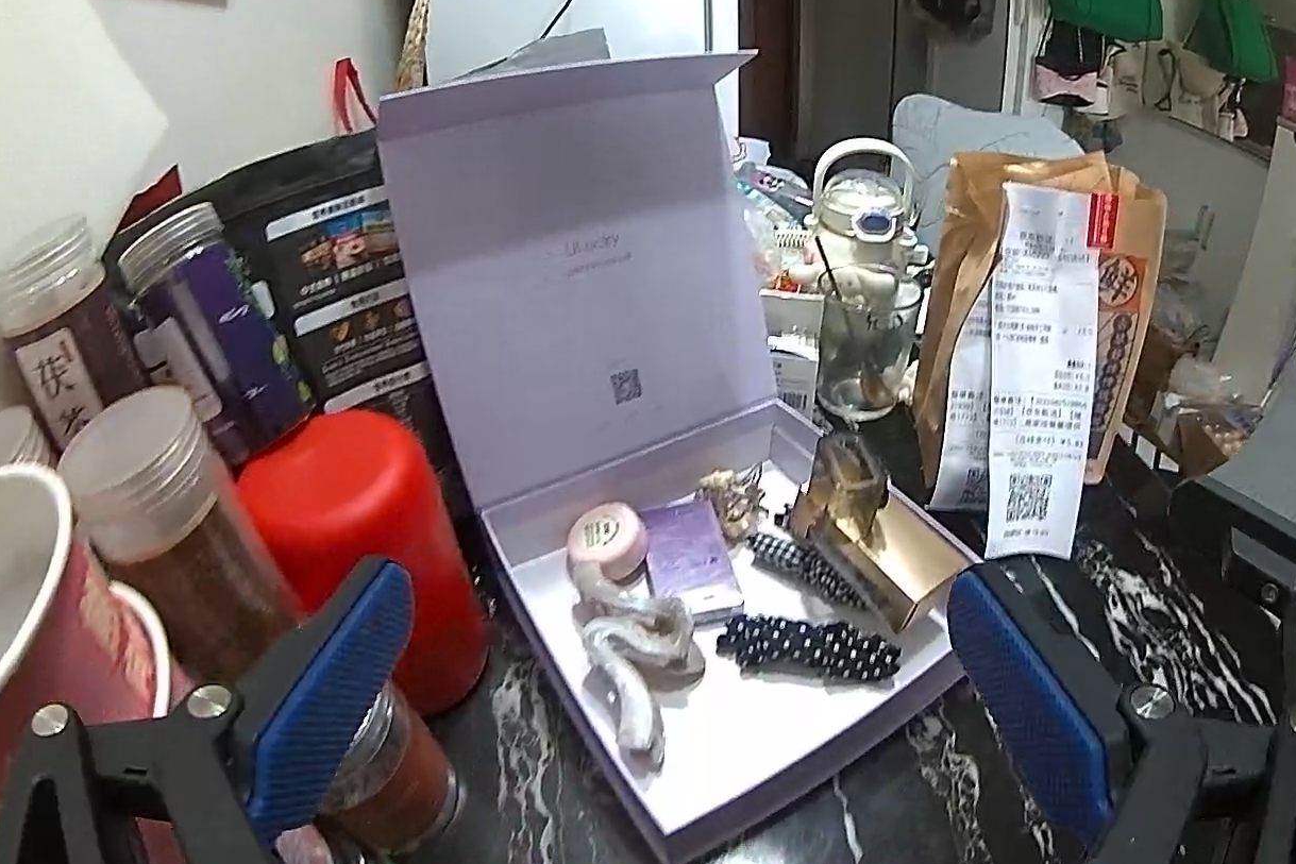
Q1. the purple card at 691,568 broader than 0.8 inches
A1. yes

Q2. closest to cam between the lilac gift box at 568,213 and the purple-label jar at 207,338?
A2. the purple-label jar

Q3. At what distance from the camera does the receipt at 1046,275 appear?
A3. about 14.7 inches

